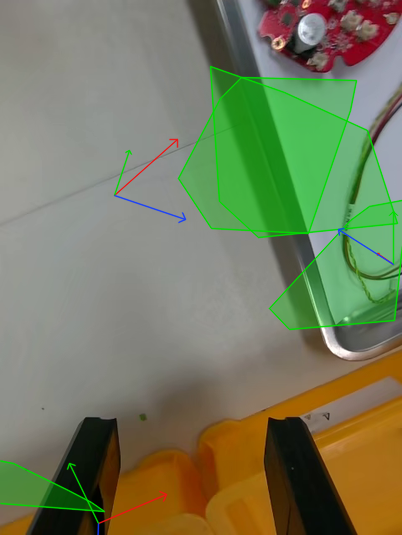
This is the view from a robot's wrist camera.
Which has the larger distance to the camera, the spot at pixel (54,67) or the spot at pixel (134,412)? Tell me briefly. Looks like the spot at pixel (134,412).
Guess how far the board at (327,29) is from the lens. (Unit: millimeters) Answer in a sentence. That's 194 millimeters.
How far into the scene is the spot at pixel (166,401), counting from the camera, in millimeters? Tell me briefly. Somewhere near 279 millimeters.
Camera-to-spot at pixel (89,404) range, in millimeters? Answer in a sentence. I'd estimate 269 millimeters.
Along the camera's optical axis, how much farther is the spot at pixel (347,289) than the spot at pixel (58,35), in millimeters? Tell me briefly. Roughly 94 millimeters farther from the camera.
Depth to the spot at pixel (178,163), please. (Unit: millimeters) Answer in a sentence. It's roughly 219 millimeters from the lens.
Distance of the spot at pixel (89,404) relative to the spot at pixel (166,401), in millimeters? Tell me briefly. Roughly 64 millimeters in a straight line.
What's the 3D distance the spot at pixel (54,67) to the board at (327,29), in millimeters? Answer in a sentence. That's roughly 161 millimeters.
